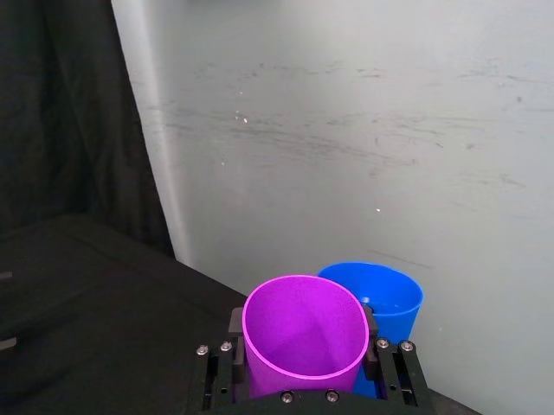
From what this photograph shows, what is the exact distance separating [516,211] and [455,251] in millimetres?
113

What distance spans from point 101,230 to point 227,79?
1.355 ft

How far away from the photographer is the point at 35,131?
71.2 centimetres

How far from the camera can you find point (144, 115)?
3.090ft

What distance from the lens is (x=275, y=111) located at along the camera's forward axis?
2.286 feet

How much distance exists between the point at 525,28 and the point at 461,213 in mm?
264

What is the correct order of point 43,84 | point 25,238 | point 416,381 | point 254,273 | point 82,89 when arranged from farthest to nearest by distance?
1. point 254,273
2. point 82,89
3. point 43,84
4. point 25,238
5. point 416,381

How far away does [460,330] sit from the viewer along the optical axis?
2.022 ft

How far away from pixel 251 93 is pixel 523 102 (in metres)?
0.48

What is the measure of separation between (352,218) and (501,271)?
261 mm

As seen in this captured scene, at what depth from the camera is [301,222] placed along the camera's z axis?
0.76 m

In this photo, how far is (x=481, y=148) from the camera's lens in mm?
495

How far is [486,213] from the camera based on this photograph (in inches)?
20.54

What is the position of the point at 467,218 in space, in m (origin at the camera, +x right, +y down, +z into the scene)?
(0.305, 0.016, 0.540)

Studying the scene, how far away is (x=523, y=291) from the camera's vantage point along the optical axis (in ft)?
1.73

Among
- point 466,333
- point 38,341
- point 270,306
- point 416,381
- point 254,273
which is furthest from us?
point 254,273

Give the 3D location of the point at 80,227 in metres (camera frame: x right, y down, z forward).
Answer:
(-0.401, 0.041, 0.696)

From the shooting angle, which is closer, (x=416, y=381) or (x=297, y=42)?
(x=416, y=381)

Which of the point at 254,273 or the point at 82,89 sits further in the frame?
the point at 254,273

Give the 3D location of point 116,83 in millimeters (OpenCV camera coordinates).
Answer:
(-378, -295, 800)

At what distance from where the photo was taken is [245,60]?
2.289 feet

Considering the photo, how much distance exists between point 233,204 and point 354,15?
1.668 feet

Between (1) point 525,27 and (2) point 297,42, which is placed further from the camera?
(2) point 297,42
